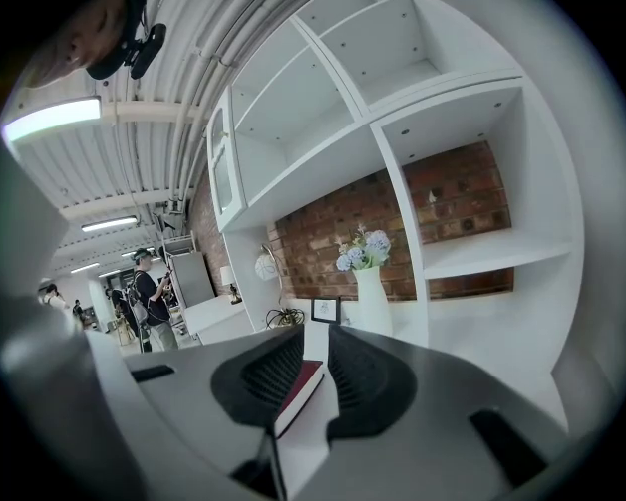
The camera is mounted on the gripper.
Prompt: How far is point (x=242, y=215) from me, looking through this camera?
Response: roughly 0.520 m

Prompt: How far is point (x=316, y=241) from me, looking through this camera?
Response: roughly 0.712 m

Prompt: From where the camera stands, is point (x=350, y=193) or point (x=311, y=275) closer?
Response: point (x=350, y=193)

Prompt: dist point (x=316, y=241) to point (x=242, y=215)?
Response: roughly 0.345 m

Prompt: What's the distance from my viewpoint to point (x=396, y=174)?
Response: roughly 0.191 m

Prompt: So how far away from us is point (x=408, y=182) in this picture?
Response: roughly 0.415 m

